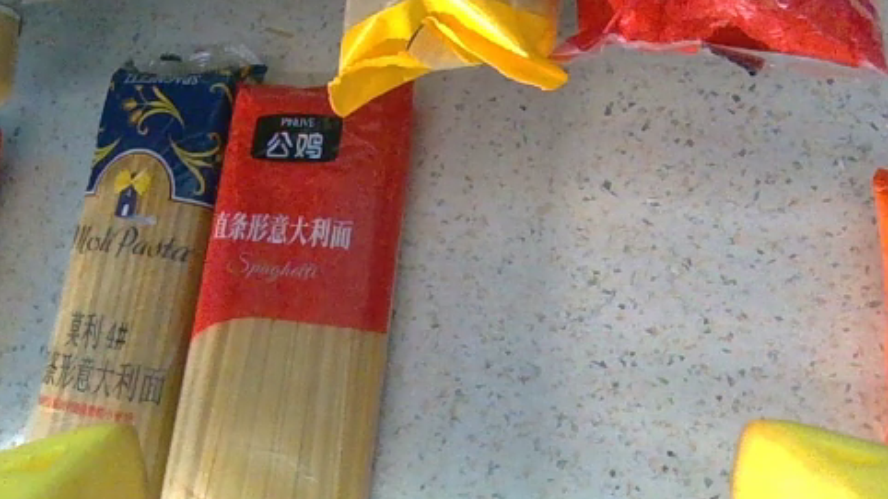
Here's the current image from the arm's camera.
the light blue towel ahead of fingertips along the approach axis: Not visible.
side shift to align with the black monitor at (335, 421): Can't see any black monitor.
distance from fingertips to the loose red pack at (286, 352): 190 millimetres.
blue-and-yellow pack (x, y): (139, 297)
